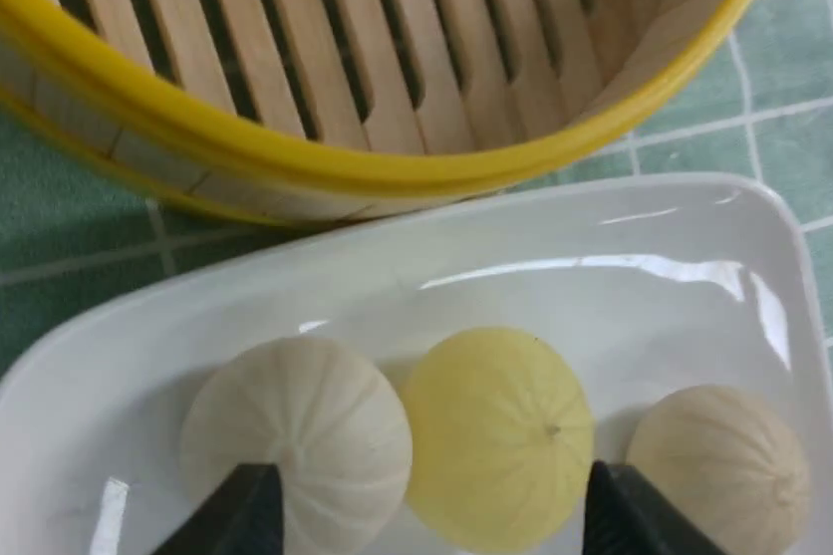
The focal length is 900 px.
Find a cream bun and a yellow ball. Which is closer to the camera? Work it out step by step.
Cream bun: at (297, 441), depth ≈ 18.1 cm
Yellow ball: at (500, 435), depth ≈ 20.2 cm
Compare the depths: 18.1 < 20.2
Closer: cream bun
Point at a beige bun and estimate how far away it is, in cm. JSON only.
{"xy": [720, 470], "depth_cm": 23.2}
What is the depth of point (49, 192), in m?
0.210
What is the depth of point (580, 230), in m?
0.250
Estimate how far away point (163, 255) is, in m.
0.219
